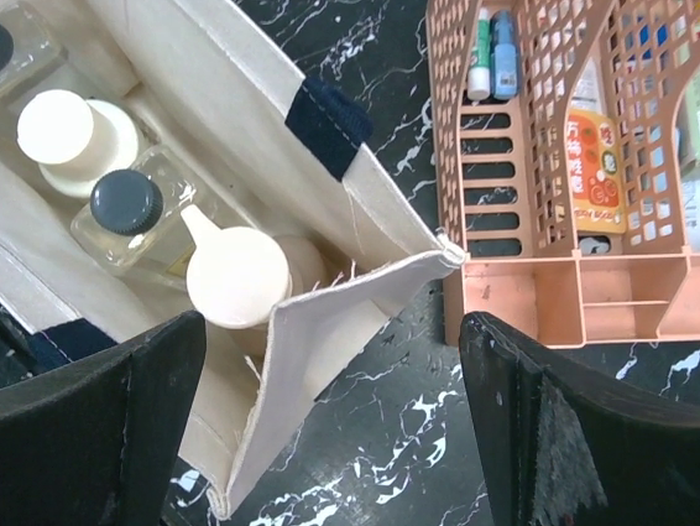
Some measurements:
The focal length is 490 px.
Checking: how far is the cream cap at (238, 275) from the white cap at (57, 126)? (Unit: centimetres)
~16.4 cm

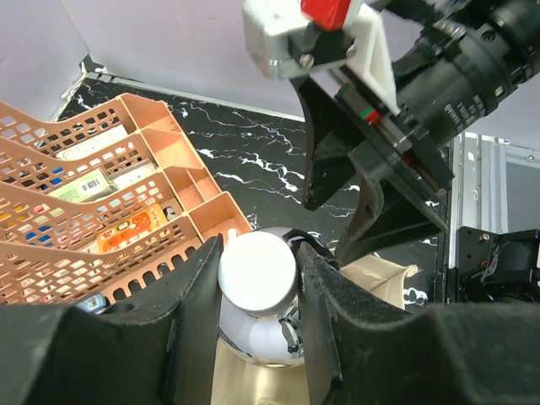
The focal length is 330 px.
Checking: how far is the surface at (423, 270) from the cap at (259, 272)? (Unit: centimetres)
~45.2 cm

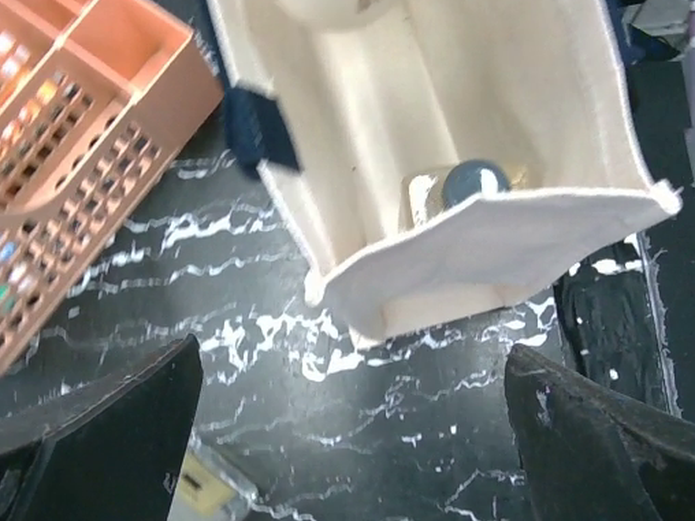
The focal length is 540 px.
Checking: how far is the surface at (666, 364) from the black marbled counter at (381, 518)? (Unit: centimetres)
~26.3 cm

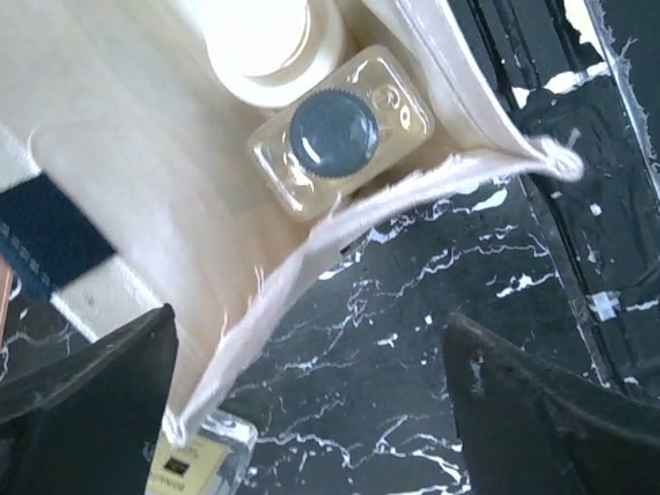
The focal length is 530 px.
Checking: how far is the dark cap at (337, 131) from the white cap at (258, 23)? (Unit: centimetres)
~6.4 cm

